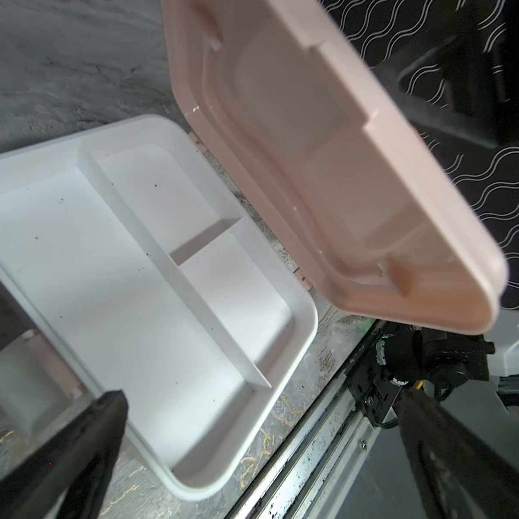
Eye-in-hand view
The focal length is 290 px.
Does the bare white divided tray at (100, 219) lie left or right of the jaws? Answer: left
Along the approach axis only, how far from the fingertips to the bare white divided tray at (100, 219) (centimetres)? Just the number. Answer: 12.6
